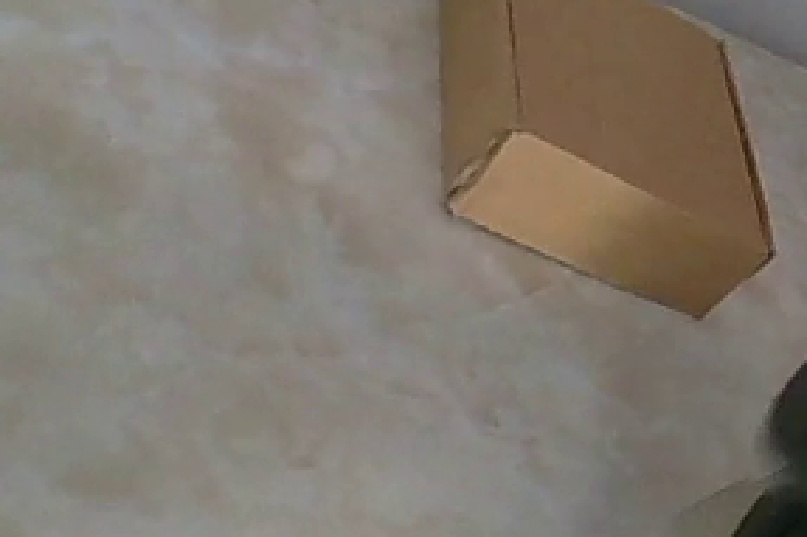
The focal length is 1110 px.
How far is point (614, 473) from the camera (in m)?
0.453
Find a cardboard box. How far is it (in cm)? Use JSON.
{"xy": [597, 150], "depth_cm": 46.8}
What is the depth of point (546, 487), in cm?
42.7
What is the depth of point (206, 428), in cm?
35.3
